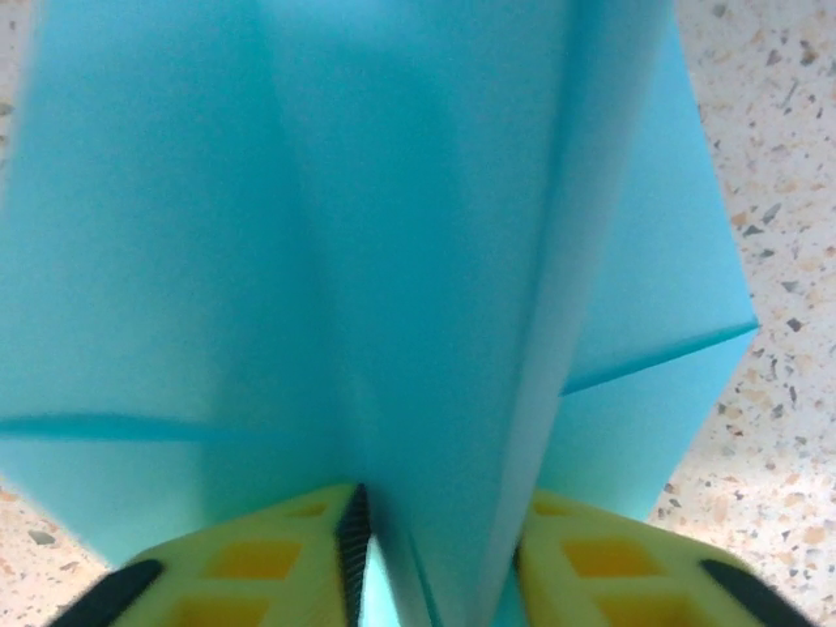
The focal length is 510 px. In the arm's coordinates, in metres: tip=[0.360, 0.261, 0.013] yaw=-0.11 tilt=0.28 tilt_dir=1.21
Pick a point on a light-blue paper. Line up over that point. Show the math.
Light-blue paper: at (311, 235)
Spot straight below the gripper: (427, 508)
Gap right in the image ≈ -0.019 m
Gap up in the image ≈ 0.049 m
Image right, in the arm's axes = (cos(yaw), sin(yaw)) = (cos(-0.11), sin(-0.11)) = (0.994, -0.110)
Image up, in the arm's axes = (-sin(yaw), cos(yaw)) = (0.110, 0.994)
Move = gap right × image right + gap up × image up = -0.019 × (0.994, -0.110) + 0.049 × (0.110, 0.994) = (-0.013, 0.051) m
Goal = tip + move = (0.360, 0.261) + (-0.013, 0.051) = (0.347, 0.312) m
Length of the move = √((-0.013)² + 0.051²) = 0.053 m
Lined up before moving (within 0.02 m)? 0.053 ≥ 0.02, so no
